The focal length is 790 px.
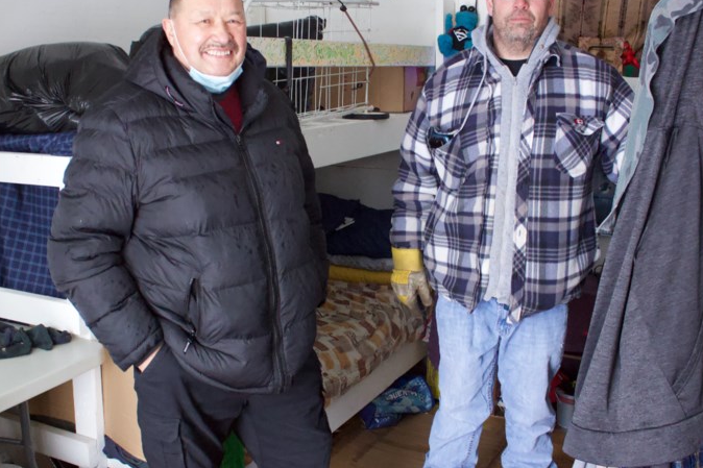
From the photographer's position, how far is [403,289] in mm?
2082

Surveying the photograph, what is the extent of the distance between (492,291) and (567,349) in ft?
4.08

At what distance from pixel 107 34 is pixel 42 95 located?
2.74 ft

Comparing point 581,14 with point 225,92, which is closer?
point 225,92

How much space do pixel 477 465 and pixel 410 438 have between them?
0.29m

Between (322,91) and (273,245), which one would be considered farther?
(322,91)

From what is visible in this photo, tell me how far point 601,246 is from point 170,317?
217cm

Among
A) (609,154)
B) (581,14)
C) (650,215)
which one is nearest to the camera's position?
(650,215)

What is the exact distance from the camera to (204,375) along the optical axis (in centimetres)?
159

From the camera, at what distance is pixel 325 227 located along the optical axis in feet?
10.8

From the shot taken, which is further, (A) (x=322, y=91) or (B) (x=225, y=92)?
(A) (x=322, y=91)

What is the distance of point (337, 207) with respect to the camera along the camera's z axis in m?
3.46

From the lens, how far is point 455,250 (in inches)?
76.8

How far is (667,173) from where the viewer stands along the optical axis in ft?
4.29

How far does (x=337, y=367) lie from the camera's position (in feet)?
7.98

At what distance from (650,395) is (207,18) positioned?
1065 mm

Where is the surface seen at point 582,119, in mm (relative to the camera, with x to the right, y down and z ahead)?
(537, -267, 1855)

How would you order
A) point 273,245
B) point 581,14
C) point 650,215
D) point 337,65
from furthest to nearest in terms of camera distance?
point 581,14, point 337,65, point 273,245, point 650,215

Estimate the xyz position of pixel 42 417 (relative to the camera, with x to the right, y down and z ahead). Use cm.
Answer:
(-84, 50, 214)

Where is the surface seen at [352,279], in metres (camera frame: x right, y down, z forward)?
(0.00, 0.19, 3.22)

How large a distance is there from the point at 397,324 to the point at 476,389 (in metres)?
0.81

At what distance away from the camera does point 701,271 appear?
130 cm

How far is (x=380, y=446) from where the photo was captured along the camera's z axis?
2831 millimetres
